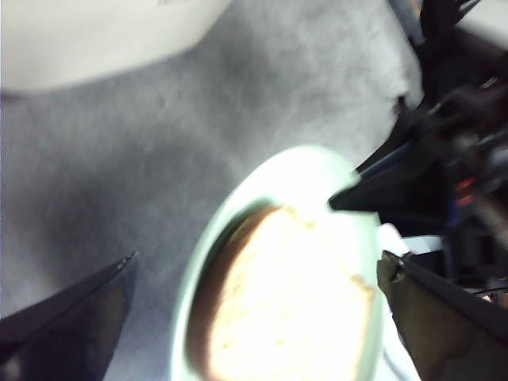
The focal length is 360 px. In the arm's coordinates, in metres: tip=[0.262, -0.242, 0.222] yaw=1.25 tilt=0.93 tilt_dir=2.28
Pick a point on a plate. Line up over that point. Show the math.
Plate: at (199, 270)
Going straight down, the gripper lands at: (236, 270)
Error right in the picture ≈ -0.014 m
Error up in the picture ≈ 0.000 m
Picture right, in the arm's axes = (cos(yaw), sin(yaw)) = (cos(1.25), sin(1.25)) = (0.315, 0.949)
Picture up, in the arm's axes = (-sin(yaw), cos(yaw)) = (-0.949, 0.315)
Move = error right × picture right + error up × picture up = -0.014 × (0.315, 0.949) + 0.000 × (-0.949, 0.315) = (-0.004, -0.013) m
Target = tip + move = (0.262, -0.242) + (-0.004, -0.013) = (0.258, -0.255) m
Distance to move = √((-0.004)² + (-0.013)²) = 0.014 m
Lined up to begin with (within 0.02 m)? 0.014 < 0.02, so yes
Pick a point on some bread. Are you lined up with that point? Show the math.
Bread: at (286, 310)
Going straight down, the gripper lands at: (236, 270)
Error right in the picture ≈ 0.032 m
Error up in the picture ≈ -0.014 m
Picture right, in the arm's axes = (cos(yaw), sin(yaw)) = (cos(1.25), sin(1.25)) = (0.315, 0.949)
Picture up, in the arm's axes = (-sin(yaw), cos(yaw)) = (-0.949, 0.315)
Move = error right × picture right + error up × picture up = 0.032 × (0.315, 0.949) + (-0.014) × (-0.949, 0.315) = (0.023, 0.026) m
Target = tip + move = (0.262, -0.242) + (0.023, 0.026) = (0.285, -0.216) m
Distance to move = √(0.023² + 0.026²) = 0.035 m
Lined up (within 0.02 m)? 0.035 ≥ 0.02, so no
